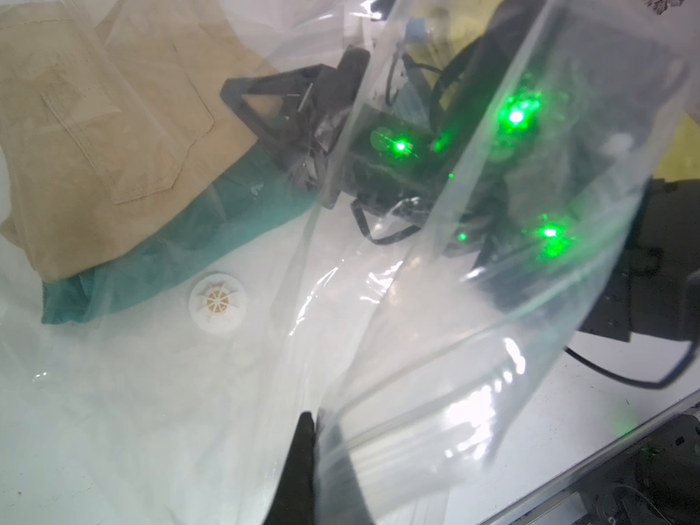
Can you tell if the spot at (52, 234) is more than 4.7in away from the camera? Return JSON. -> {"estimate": true}
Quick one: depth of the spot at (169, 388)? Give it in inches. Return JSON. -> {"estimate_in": 10.0}
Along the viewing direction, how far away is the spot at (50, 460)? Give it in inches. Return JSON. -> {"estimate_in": 8.5}
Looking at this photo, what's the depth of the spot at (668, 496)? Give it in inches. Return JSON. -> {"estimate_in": 14.3}
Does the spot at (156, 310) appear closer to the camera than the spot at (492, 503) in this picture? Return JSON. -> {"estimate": true}
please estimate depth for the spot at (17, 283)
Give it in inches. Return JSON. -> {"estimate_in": 9.2}
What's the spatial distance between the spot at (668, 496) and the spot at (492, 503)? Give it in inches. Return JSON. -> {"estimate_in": 8.0}
